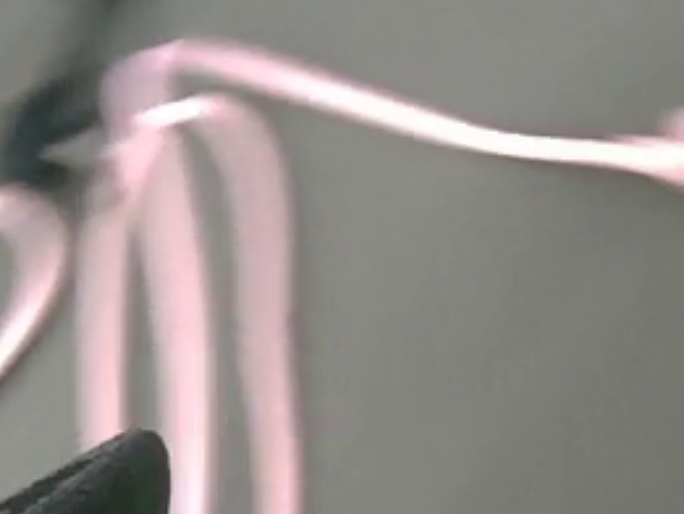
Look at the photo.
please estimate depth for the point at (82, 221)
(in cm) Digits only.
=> 37.8
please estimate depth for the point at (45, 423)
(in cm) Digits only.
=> 36.2
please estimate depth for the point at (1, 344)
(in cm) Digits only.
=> 37.5
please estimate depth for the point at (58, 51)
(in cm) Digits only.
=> 40.1
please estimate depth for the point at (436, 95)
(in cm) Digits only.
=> 34.8
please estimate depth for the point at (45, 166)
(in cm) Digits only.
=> 39.0
